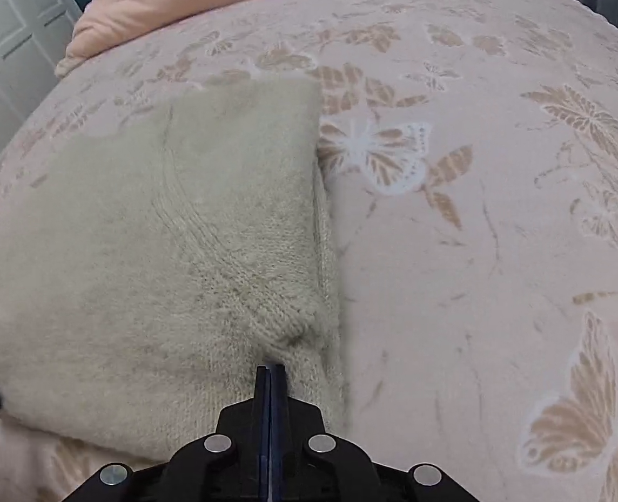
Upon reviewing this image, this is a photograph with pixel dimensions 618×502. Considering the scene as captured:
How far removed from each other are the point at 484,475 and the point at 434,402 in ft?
0.147

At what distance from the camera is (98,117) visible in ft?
1.338

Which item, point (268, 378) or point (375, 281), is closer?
point (268, 378)

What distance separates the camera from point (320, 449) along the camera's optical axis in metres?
0.070

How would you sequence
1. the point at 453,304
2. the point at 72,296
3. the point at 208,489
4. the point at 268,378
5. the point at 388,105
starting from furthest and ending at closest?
the point at 388,105 > the point at 453,304 > the point at 72,296 > the point at 268,378 > the point at 208,489

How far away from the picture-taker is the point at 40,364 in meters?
0.119

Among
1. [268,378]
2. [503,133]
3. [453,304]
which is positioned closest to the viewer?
[268,378]

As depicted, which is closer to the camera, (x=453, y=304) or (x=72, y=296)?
(x=72, y=296)

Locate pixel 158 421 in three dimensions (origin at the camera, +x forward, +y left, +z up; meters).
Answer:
(0.109, 0.058, -0.065)

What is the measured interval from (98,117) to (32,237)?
339mm

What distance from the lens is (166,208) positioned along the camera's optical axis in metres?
0.155

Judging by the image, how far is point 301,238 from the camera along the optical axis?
5.25 inches

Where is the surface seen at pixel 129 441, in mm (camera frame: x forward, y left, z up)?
(108, 74, -78)

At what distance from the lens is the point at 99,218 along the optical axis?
0.162 meters

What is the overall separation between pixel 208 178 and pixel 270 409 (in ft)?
0.387

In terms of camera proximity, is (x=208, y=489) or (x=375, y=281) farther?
(x=375, y=281)

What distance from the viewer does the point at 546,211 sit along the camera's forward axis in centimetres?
18.6

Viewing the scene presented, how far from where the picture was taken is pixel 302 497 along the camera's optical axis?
5.8cm

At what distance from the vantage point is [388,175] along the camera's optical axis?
0.728ft

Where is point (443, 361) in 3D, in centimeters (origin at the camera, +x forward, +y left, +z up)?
(14.7, -6.6, -5.1)

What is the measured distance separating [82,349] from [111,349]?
0.018 meters

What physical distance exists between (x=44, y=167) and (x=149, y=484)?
49.6cm

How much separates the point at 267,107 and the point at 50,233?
0.156m
